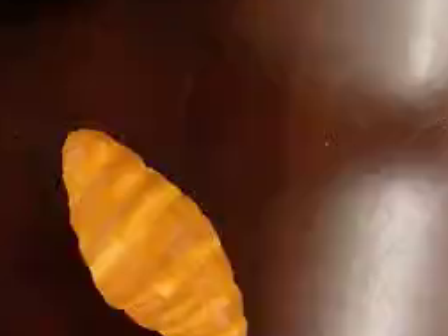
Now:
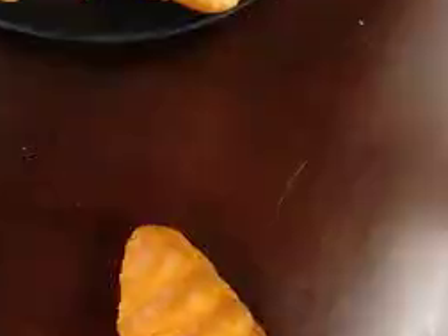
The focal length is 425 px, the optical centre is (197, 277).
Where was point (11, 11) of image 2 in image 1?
out of view
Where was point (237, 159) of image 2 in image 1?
[139, 72]
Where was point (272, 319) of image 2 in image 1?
[201, 201]
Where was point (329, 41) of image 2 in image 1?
out of view
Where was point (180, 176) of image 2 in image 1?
[95, 95]
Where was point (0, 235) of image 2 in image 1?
out of view
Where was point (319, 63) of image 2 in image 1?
out of view
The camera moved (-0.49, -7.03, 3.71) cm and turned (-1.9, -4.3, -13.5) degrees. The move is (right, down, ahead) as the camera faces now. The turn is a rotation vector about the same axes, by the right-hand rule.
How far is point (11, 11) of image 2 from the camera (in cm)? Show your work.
Match in image 1: out of view, so can't triangulate
Depth by eye ≈ 16.3 cm
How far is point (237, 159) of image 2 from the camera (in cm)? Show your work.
Match in image 1: (139, 72)
Lens distortion: small
With the camera's turn undone = (139, 72) rotated by (1.9, 4.3, 13.5) degrees = (222, 51)
Parallax in y = 51 - 159 = -108 px
Pixels from centre = 51 - 277 = -226 px
Depth = (focal length * move down - pixels from centre * move ahead) / parallax = (425 * (-7.03) - (-226) * 3.71) / (-108) = (-2987.75 - (-838.46)) / (-108) = -2149.29 / (-108) = 19.9 cm
